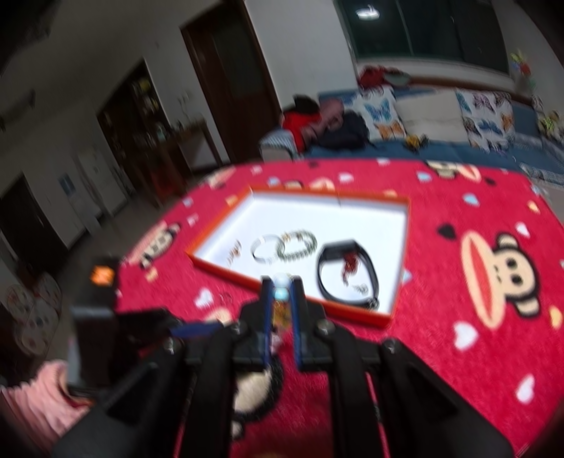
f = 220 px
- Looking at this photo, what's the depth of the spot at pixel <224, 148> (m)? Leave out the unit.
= 2.54
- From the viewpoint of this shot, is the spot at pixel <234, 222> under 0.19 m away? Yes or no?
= No
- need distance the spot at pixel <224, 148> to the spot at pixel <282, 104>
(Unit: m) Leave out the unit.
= 1.00
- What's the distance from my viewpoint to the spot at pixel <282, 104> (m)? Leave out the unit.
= 1.89
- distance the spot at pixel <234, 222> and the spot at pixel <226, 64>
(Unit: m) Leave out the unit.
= 2.48
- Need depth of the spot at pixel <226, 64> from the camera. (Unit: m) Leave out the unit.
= 1.90
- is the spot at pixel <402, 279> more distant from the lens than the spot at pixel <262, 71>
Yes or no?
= No
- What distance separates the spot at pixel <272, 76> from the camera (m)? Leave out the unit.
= 1.71
